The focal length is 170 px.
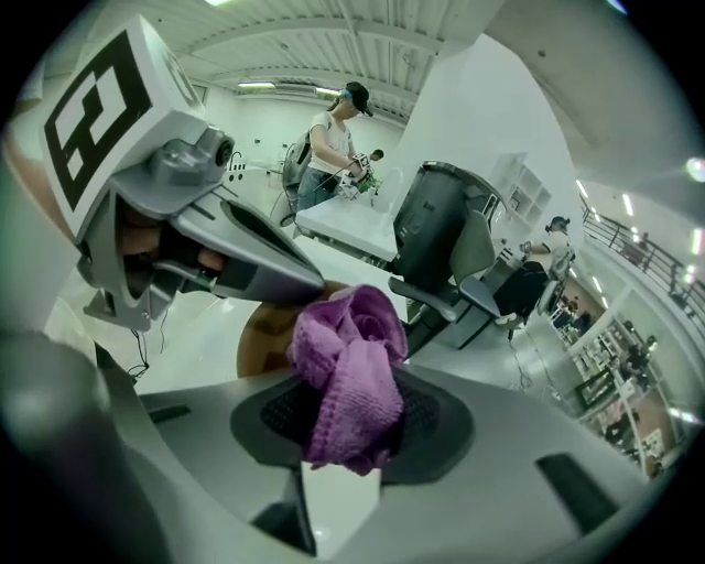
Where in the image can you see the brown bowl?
(263, 344)

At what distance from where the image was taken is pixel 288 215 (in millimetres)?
1217

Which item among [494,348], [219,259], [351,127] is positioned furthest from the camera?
[351,127]

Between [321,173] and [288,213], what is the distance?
0.45m

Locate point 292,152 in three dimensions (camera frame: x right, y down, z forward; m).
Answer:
(-0.410, -0.839, 0.905)

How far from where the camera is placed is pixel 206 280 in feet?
0.22

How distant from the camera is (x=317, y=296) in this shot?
0.12 m

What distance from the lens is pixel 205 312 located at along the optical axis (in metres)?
0.24

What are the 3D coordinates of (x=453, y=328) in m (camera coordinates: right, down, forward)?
(0.796, 0.403, 1.185)

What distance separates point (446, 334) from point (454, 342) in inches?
3.29

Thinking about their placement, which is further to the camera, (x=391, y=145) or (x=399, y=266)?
(x=391, y=145)

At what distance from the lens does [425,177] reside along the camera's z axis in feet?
3.47

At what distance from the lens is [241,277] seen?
73 millimetres

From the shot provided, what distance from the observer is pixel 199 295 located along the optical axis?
0.26 meters

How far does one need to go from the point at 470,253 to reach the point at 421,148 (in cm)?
99.9

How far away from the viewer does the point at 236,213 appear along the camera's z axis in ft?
0.31

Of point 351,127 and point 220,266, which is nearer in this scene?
point 220,266

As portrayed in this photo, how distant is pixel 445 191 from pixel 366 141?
3.23 metres
